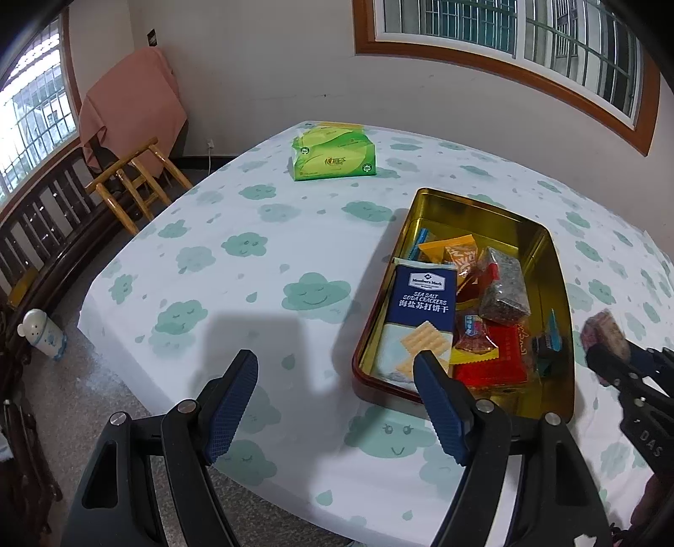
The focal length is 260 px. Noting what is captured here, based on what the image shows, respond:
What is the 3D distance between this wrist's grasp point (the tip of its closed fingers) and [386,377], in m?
0.06

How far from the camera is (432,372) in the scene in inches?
3.54

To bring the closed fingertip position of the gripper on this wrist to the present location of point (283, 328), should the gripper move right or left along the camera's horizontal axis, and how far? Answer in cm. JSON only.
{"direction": "left", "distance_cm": 4.7}

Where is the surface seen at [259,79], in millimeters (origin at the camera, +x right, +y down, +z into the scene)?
(-463, -1260, 1159)

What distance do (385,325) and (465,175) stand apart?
0.37m

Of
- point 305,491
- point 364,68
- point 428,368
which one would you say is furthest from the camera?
point 364,68

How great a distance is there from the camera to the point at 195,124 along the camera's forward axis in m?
1.62

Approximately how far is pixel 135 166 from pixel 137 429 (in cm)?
117.5

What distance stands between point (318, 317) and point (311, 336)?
0.069 feet

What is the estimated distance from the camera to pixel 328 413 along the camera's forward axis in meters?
0.18

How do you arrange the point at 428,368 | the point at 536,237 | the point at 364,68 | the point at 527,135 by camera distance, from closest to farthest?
the point at 428,368, the point at 536,237, the point at 527,135, the point at 364,68

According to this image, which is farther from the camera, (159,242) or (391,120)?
(391,120)

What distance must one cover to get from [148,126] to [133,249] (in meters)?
1.88

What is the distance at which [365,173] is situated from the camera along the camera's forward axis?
39.1 cm

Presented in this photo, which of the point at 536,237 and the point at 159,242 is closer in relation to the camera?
the point at 536,237

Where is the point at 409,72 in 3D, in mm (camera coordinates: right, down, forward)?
(338, -972, 844)

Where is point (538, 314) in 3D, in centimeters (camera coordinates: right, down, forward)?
(21.9, 3.1, 21.5)

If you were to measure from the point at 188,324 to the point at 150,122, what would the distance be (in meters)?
2.10

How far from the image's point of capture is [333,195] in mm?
363

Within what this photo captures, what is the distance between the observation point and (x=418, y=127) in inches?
40.70

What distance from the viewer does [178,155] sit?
6.556ft

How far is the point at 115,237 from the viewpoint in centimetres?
149.8

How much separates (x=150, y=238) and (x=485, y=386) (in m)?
0.48

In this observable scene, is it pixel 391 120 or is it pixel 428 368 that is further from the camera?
pixel 391 120

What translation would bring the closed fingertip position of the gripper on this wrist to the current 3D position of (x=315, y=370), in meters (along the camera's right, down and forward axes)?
(-0.016, 0.035, 0.073)

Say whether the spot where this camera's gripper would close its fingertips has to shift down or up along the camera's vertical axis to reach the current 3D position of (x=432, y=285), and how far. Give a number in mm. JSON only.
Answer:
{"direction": "up", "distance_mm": 35}

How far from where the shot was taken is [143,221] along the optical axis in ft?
4.96
